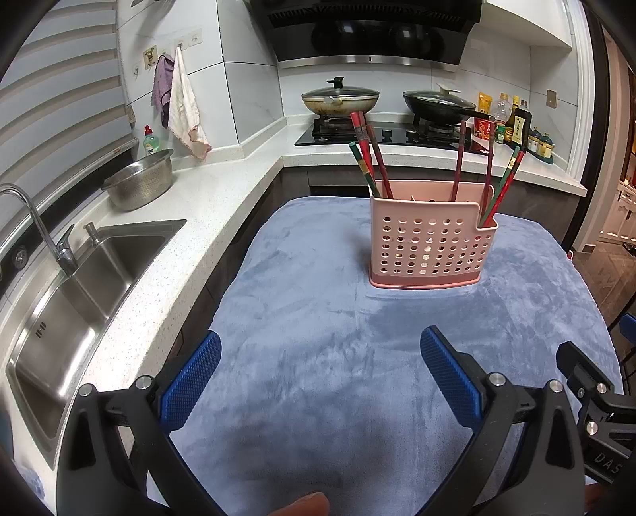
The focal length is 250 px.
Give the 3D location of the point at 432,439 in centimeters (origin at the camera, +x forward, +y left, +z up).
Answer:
(18.2, -12.0, -19.1)

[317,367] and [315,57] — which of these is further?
[315,57]

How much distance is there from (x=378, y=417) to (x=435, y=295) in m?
0.196

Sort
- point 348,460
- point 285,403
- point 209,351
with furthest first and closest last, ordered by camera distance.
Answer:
point 285,403, point 348,460, point 209,351

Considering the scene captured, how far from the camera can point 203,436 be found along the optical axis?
199 millimetres

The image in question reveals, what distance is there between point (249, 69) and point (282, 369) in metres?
0.984

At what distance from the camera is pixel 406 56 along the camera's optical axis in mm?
808

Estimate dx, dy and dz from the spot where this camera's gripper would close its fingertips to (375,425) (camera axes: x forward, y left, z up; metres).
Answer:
(0.077, -0.060, -0.141)

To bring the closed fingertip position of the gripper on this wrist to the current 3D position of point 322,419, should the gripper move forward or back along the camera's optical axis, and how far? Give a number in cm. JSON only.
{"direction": "forward", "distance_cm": 8.8}

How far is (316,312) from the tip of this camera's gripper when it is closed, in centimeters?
20.7

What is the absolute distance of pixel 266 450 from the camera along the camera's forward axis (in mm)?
191

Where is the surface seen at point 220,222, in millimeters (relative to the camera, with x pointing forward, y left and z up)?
(450, 194, 69)

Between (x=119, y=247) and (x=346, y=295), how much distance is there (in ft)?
2.070

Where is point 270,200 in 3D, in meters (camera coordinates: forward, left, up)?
(0.689, 0.139, 0.166)

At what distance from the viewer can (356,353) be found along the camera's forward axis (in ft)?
0.912

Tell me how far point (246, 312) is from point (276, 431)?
183 millimetres

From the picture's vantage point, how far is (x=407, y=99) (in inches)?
31.89

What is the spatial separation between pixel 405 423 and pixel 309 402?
4.22 inches

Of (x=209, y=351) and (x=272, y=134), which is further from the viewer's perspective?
(x=272, y=134)

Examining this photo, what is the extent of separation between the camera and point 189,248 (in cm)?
39.8

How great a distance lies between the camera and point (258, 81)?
2.632 feet

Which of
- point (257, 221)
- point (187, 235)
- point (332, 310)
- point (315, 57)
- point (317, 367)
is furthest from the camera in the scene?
point (315, 57)

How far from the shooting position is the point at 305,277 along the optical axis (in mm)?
390

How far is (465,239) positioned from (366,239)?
0.643ft

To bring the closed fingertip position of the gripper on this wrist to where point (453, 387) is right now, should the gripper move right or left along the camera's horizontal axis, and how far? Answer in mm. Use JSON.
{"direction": "right", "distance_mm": 51}

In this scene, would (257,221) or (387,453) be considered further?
(257,221)

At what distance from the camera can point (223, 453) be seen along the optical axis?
0.186m
